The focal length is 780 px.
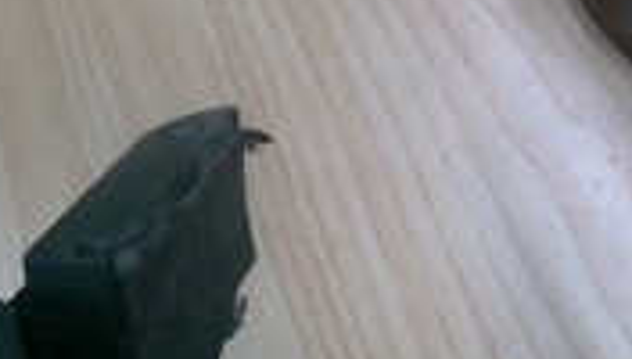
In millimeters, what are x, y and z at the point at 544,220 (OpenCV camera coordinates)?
(54, 10, 181)

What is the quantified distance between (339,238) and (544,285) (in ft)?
0.164

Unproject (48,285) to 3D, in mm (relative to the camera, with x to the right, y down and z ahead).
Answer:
(-22, 9, 72)

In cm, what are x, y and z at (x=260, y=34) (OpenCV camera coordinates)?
(-1.5, -4.1, 22.4)

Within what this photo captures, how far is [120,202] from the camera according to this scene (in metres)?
0.080

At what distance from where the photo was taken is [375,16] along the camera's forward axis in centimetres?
21.7

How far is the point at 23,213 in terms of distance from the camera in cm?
21.7

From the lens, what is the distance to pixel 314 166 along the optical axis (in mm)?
202

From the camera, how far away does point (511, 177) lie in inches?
7.38

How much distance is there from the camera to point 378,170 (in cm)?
19.7

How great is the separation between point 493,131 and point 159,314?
13.3 centimetres

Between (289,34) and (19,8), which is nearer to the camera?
(289,34)

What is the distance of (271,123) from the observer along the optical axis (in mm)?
210

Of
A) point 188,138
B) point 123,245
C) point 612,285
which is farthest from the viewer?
point 612,285

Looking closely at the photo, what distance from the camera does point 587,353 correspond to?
0.167 meters

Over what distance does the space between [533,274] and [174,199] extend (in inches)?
4.58

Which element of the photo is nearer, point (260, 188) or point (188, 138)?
point (188, 138)

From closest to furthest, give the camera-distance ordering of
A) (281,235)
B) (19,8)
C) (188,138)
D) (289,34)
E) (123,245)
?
(123,245), (188,138), (281,235), (289,34), (19,8)

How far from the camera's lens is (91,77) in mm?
231

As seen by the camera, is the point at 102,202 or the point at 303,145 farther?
the point at 303,145

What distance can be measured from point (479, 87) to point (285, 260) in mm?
66

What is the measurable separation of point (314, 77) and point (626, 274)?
9.6cm
